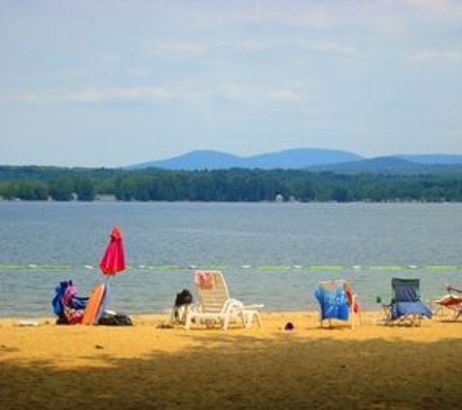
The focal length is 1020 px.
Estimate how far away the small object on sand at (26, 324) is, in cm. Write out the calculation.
Edge pixels: (16, 323), (39, 323)
Physical size ≈ 38.9 cm
Size in pixels = 39 - 16 = 23 px
Distance = focal length * physical size / size in pixels = 1020 * 38.9 / 23 = 1725.1 cm
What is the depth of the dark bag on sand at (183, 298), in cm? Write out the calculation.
Edge pixels: (174, 300), (193, 300)
Physical size ≈ 28.3 cm
Size in pixels = 193 - 174 = 19 px
Distance = focal length * physical size / size in pixels = 1020 * 28.3 / 19 = 1519.3 cm
